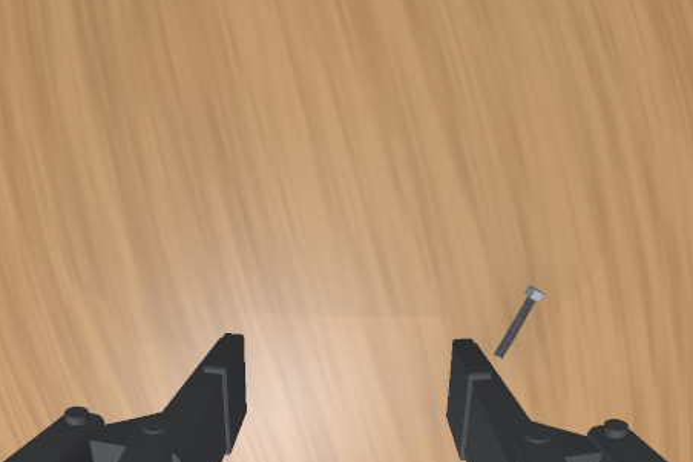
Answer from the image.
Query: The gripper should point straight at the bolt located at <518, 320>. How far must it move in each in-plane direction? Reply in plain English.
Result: Translate 1.7in right and 0.6in up.
